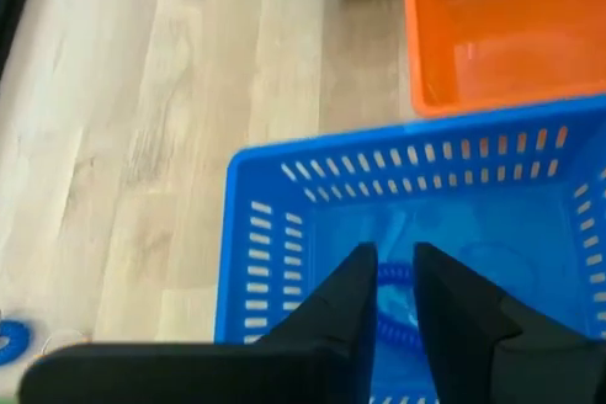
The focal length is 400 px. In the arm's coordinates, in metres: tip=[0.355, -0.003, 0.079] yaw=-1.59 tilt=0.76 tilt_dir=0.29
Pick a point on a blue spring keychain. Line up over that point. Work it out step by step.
Blue spring keychain: at (394, 274)
Where the gripper would land: (425, 291)
Error right in the picture: about -0.014 m
Error up in the picture: about 0.008 m
Picture right, in the arm's axes = (cos(yaw), sin(yaw)) = (cos(-1.59), sin(-1.59)) = (-0.019, -1.000)
Picture up, in the arm's axes = (-sin(yaw), cos(yaw)) = (1.000, -0.019)
Move = error right * picture right + error up * picture up = -0.014 * (-0.019, -1.000) + 0.008 * (1.000, -0.019) = (0.008, 0.014) m
Target = tip + move = (0.355, -0.003) + (0.008, 0.014) = (0.363, 0.011) m
Length of the move = sqrt(0.008^2 + 0.014^2) = 0.016 m
Already lined up (within 0.02 m)? 0.016 < 0.02, so yes
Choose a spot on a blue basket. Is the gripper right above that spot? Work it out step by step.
Blue basket: at (256, 227)
Where the gripper would land: (425, 291)
Error right in the picture: about -0.066 m
Error up in the picture: about 0.024 m
Picture right, in the arm's axes = (cos(yaw), sin(yaw)) = (cos(-1.59), sin(-1.59)) = (-0.019, -1.000)
Picture up, in the arm's axes = (-sin(yaw), cos(yaw)) = (1.000, -0.019)
Move = error right * picture right + error up * picture up = -0.066 * (-0.019, -1.000) + 0.024 * (1.000, -0.019) = (0.025, 0.066) m
Target = tip + move = (0.355, -0.003) + (0.025, 0.066) = (0.380, 0.063) m
Length of the move = sqrt(0.025^2 + 0.066^2) = 0.071 m
Lined up (within 0.02 m)? 0.071 >= 0.02, so no
